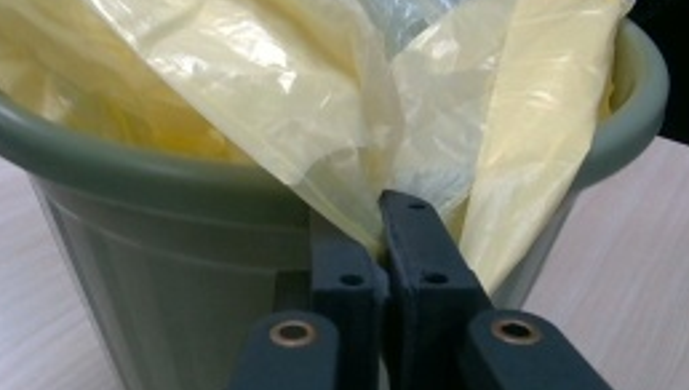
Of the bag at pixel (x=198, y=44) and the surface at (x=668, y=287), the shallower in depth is the bag at pixel (x=198, y=44).
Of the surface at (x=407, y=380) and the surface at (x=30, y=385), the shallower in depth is the surface at (x=407, y=380).
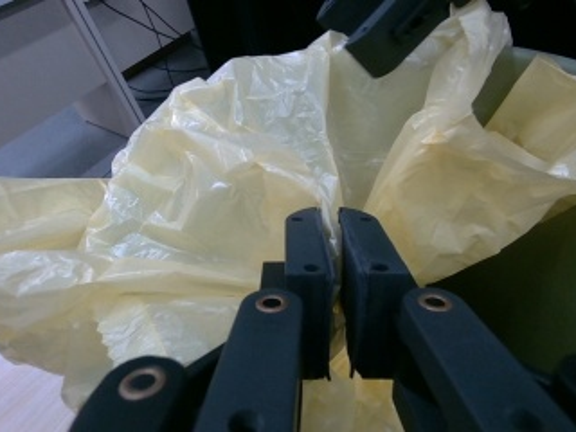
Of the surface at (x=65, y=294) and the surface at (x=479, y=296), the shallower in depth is the surface at (x=65, y=294).
